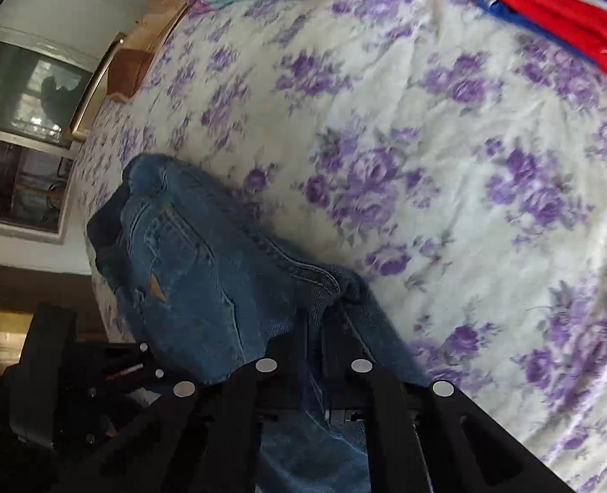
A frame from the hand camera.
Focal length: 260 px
Let me know the depth of the spot at pixel x=336, y=32.
(a) 6 in
(b) 11 in
(a)
The spot at pixel x=495, y=60 is how far from the camera?
(a) 4 in
(b) 9 in
(c) 2 in
(a)
Find the depth of the spot at pixel x=449, y=112.
(a) 5 in
(b) 9 in
(a)
